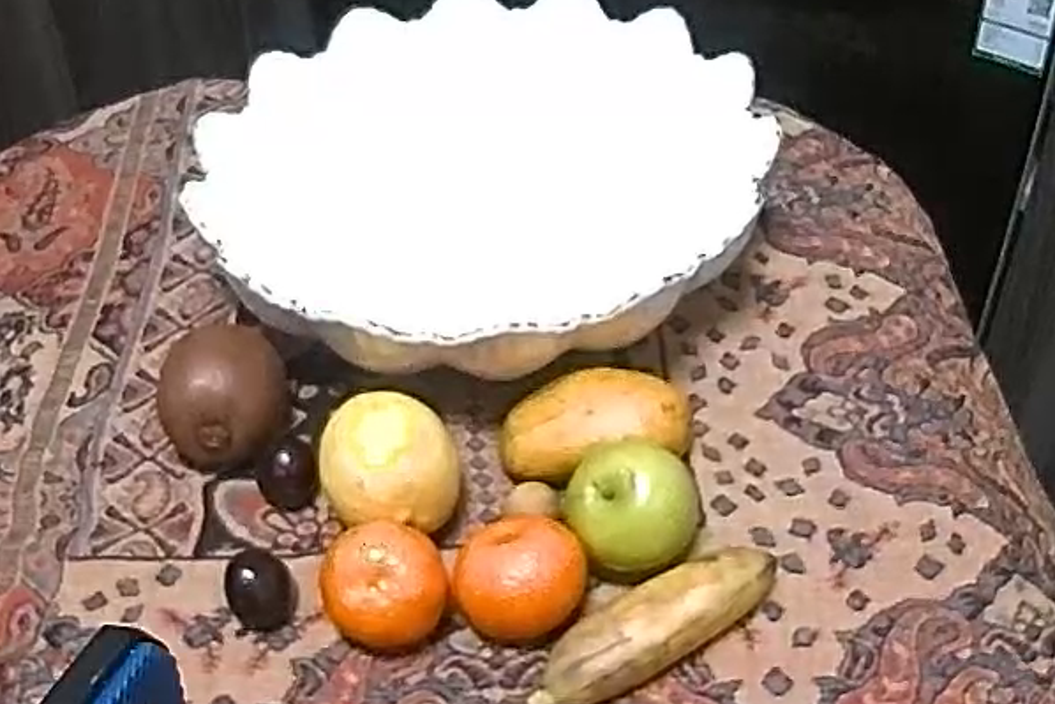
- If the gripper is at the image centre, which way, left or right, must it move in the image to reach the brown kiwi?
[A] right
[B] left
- [B]
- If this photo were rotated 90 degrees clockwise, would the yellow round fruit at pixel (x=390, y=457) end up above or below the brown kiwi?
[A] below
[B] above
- [A]
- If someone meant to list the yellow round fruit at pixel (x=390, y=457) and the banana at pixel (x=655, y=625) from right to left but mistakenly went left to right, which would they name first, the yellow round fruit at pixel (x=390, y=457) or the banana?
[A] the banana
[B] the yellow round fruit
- [B]
